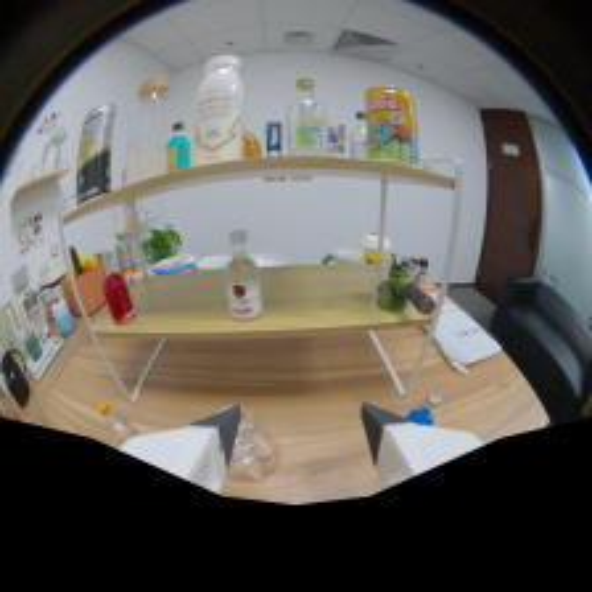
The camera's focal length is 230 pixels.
please estimate depth for the bench at pixel 318,397
No need to be exact.
=> 34 cm
depth check: the spot at pixel 461,273 vs the shelf bottle at pixel 241,278, which is farther
=> the spot at pixel 461,273
How far does the camera sit from the spot at pixel 397,315? No need to be exact.
=> 26 cm
Which is nearer in depth, the spot at pixel 442,268 or the spot at pixel 373,133?
=> the spot at pixel 373,133
Using depth, how far is the shelf bottle at pixel 241,278 from the bench at pixel 318,397? No need to be exact.
=> 23 cm
The spot at pixel 397,315 is how far from the spot at pixel 389,447? No need to be exact.
=> 21 cm
Does the spot at pixel 350,117 appear deeper in the image than the spot at pixel 154,342?
=> yes
